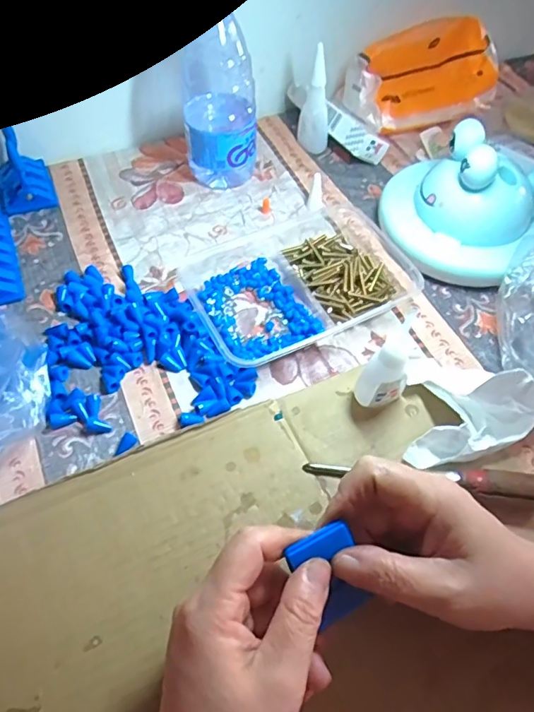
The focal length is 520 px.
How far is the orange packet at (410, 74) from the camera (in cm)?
54.1
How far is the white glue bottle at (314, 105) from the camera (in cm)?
49.5
